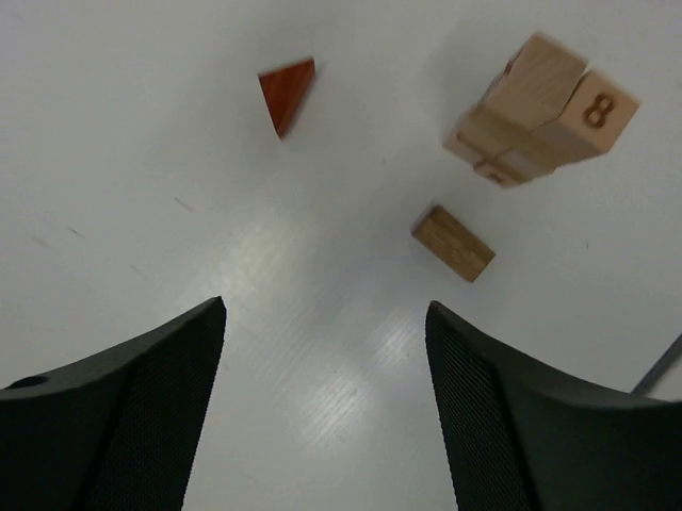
**Question:** If the image were wrongly displayed as its mirror image, which way would one look from the reddish-brown triangular block @ (285, 85) to find the dark brown block @ (439, 231), right or left?
**Answer:** left

**Question:** In the picture, if the reddish-brown triangular block @ (285, 85) slid a little to the right, would the sideways gap between the reddish-brown triangular block @ (285, 85) and the dark brown block @ (439, 231) widen?
**Answer:** no

**Question:** Cropping slivers off the image's lower edge, which object is lost sooner, the reddish-brown triangular block @ (285, 85) or the dark brown block @ (439, 231)?
**Answer:** the dark brown block

